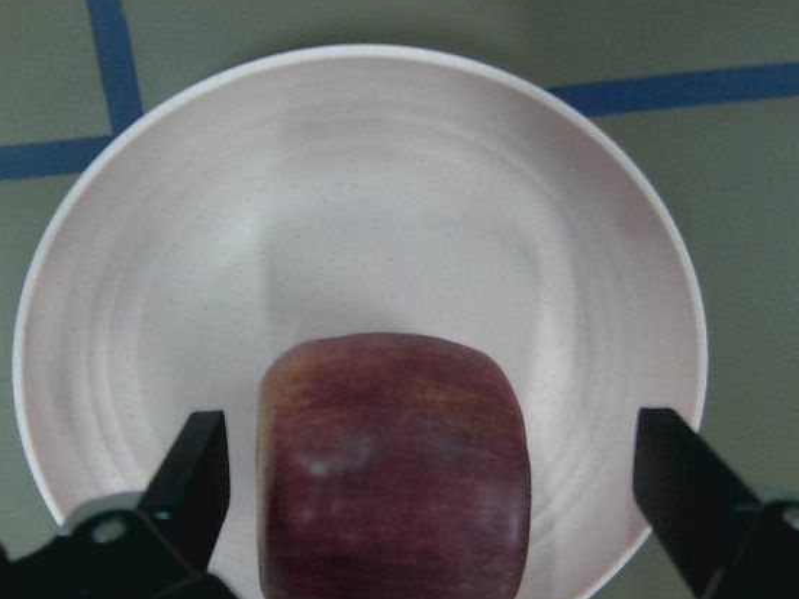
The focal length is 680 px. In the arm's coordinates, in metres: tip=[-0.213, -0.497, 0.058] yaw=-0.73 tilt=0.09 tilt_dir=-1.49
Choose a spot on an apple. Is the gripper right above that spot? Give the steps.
Apple: at (395, 473)
Going straight down, the gripper lands at: (430, 425)
Offset right in the picture ≈ -0.009 m
Offset up in the picture ≈ -0.002 m
Picture right, in the arm's axes = (cos(yaw), sin(yaw)) = (cos(-0.73), sin(-0.73)) = (0.745, -0.667)
Picture up, in the arm's axes = (-sin(yaw), cos(yaw)) = (0.667, 0.745)
Move = offset right × picture right + offset up × picture up = -0.009 × (0.745, -0.667) + (-0.002) × (0.667, 0.745) = (-0.008, 0.005) m
Goal = tip + move = (-0.213, -0.497) + (-0.008, 0.005) = (-0.221, -0.492) m
Length of the move = √((-0.008)² + 0.005²) = 0.009 m
Lined up (within 0.02 m)? 0.009 < 0.02, so yes
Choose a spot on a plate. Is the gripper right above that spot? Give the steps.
Plate: at (342, 206)
Going straight down, the gripper lands at: (430, 425)
Offset right in the picture ≈ -0.020 m
Offset up in the picture ≈ 0.043 m
Picture right, in the arm's axes = (cos(yaw), sin(yaw)) = (cos(-0.73), sin(-0.73)) = (0.745, -0.667)
Picture up, in the arm's axes = (-sin(yaw), cos(yaw)) = (0.667, 0.745)
Move = offset right × picture right + offset up × picture up = -0.020 × (0.745, -0.667) + 0.043 × (0.667, 0.745) = (0.014, 0.045) m
Goal = tip + move = (-0.213, -0.497) + (0.014, 0.045) = (-0.199, -0.452) m
Length of the move = √(0.014² + 0.045²) = 0.047 m
Lined up (within 0.02 m)? 0.047 ≥ 0.02, so no
